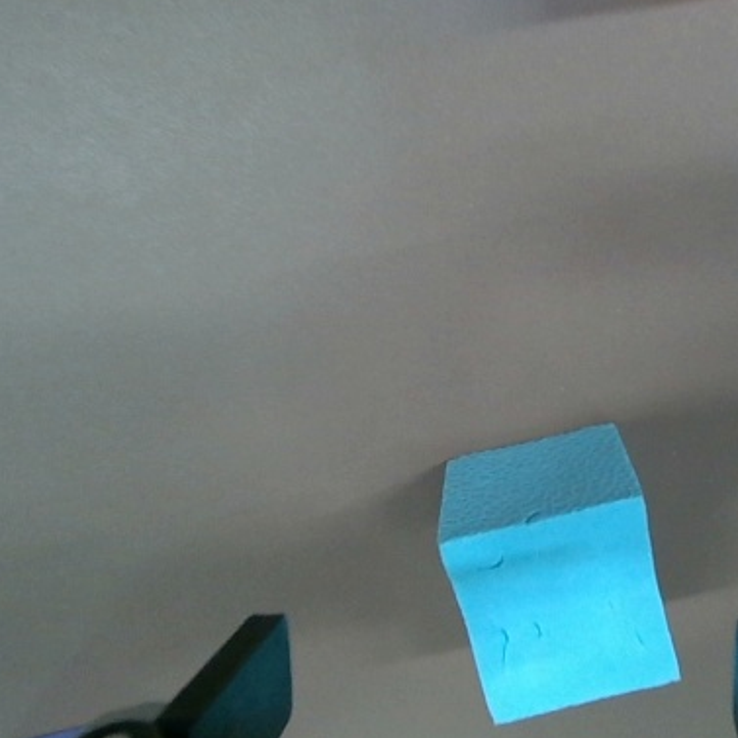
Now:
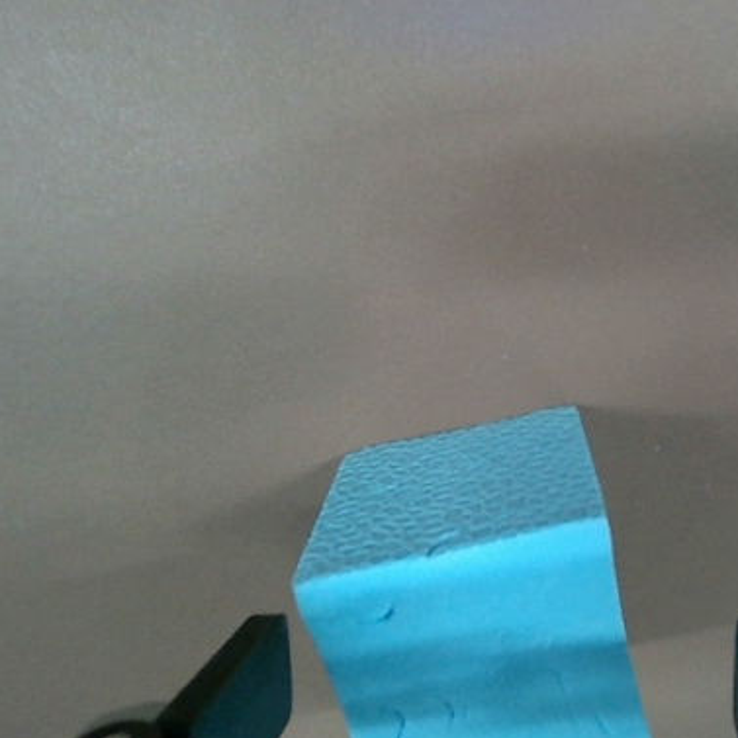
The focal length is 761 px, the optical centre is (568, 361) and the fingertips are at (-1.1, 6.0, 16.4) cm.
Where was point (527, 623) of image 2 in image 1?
[590, 569]
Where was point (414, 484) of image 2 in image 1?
[505, 479]
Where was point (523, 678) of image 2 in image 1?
[588, 608]
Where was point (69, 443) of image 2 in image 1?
[251, 453]
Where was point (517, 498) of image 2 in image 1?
[581, 485]
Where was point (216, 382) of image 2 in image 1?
[355, 408]
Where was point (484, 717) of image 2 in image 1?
[561, 635]
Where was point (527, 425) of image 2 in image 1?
[580, 437]
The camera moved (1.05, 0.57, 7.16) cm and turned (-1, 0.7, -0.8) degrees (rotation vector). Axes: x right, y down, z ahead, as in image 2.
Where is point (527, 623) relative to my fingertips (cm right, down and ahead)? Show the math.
Same point in image 1: (590, 569)
Lens distortion: small
Corrected for the turn = (590, 569) rotated by (1, -0.7, 0.8) degrees = (578, 555)
Disparity in y = 555 - 623 = -68 px
Pixels from centre = 555 - 361 = 194 px
Depth = (focal length * move down - pixels from centre * move ahead) / disparity = (761 * 0.57 - 194 * 7.16) / (-68) = (433.77 - 1389.04) / (-68) = -955.27 / (-68) = 14.0 cm
Right of the camera = (x - centre x) * depth / focal length = (527 - 568) * 14.0 / 761 = -0.8 cm
Down from the camera = (y - centre y) * depth / focal length = (623 - 361) * 14.0 / 761 = 4.8 cm
Offset = (right, down, depth) - fingertips = (-0.8, 4.8, 14.0) - (-1.1, 6.0, 16.4) = (0.3, -1.2, -2.4) cm
Between the fingers? maybe
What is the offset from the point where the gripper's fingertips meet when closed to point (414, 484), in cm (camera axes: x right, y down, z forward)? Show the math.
Same point in image 1: (505, 479)
Lens distortion: small
Corrected for the turn = (505, 479) rotated by (1, -0.7, 0.8) degrees = (494, 465)
Disparity in x = 494 - 414 = 80 px
Pixels from centre = 494 - 568 = -74 px
Depth = (focal length * move right - pixels from centre * move ahead) / disparity = (761 * 1.05 - (-74) * 7.16) / 80 = (799.05 - (-529.84)) / 80 = 1328.89 / 80 = 16.6 cm
Right of the camera = (x - centre x) * depth / focal length = (414 - 568) * 16.6 / 761 = -3.4 cm
Down from the camera = (y - centre y) * depth / focal length = (484 - 361) * 16.6 / 761 = 2.7 cm
Offset = (right, down, depth) - fingertips = (-3.4, 2.7, 16.6) - (-1.1, 6.0, 16.4) = (-2.3, -3.3, 0.2) cm
Between the fingers? no
